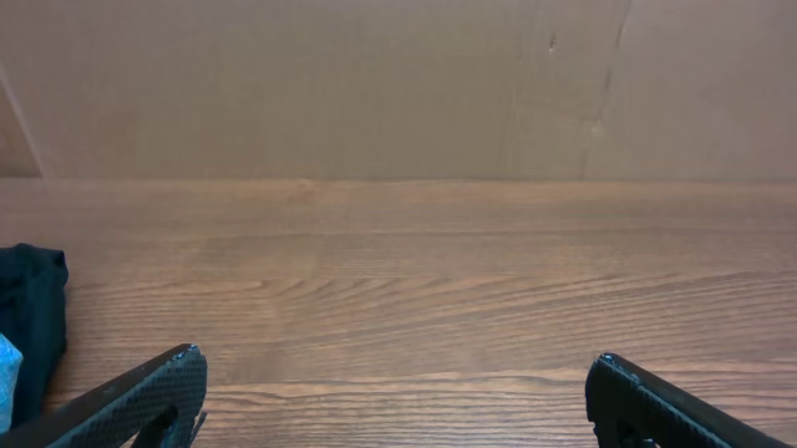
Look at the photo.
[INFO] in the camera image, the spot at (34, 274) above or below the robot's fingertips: above
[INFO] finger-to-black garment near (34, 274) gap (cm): 33.6
